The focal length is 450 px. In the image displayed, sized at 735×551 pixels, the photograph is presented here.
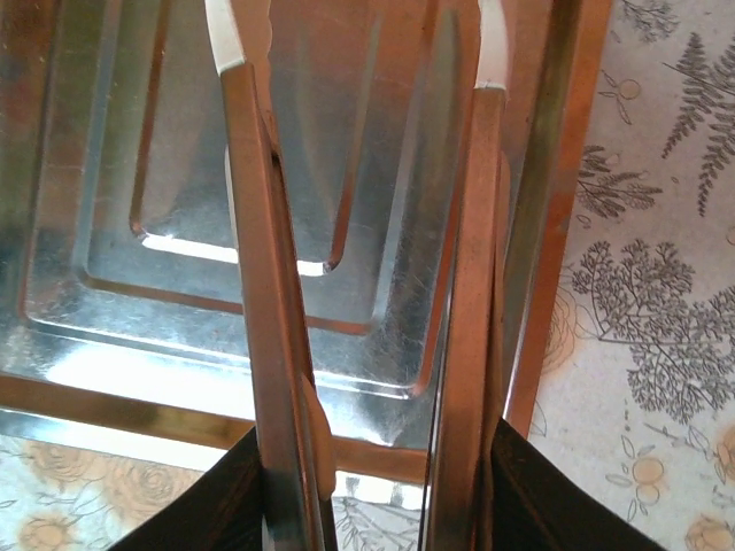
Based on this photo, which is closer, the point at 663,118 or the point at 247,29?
the point at 247,29

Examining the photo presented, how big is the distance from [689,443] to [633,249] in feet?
0.275

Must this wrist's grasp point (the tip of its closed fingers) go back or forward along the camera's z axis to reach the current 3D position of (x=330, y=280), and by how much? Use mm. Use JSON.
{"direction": "forward", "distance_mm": 88}

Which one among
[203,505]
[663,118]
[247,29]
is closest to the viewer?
[203,505]

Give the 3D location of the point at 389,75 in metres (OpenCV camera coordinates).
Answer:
(0.008, -0.082, 0.179)

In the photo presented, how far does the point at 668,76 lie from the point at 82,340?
265 millimetres

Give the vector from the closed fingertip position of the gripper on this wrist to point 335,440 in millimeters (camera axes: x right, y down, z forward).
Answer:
(-16, 35, 91)

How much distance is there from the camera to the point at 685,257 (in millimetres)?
179

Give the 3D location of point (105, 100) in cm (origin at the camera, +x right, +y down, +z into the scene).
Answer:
(-11.0, -7.4, 18.4)

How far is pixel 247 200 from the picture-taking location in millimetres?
85

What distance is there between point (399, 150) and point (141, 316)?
12.8cm

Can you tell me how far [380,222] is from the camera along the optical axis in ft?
0.598

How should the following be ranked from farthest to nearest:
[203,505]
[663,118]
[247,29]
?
1. [663,118]
2. [247,29]
3. [203,505]

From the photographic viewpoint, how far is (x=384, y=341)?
7.28 inches

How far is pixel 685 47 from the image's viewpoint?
17.5 centimetres

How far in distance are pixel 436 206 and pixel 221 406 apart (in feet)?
0.404

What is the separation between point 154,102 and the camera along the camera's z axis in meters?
0.183

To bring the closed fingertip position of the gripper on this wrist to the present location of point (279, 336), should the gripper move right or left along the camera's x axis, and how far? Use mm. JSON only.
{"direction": "left", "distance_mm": 18}

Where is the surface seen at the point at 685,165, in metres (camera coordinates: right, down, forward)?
(0.127, -0.046, 0.177)

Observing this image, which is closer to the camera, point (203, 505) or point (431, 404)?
point (203, 505)

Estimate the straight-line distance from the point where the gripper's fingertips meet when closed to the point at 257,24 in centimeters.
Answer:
9.3

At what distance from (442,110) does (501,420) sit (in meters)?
0.132

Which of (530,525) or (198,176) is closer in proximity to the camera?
(530,525)

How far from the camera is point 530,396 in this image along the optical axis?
17.6 centimetres

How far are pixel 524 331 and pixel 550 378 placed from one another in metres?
0.026

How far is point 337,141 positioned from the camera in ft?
0.595

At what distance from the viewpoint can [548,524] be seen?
0.200 ft
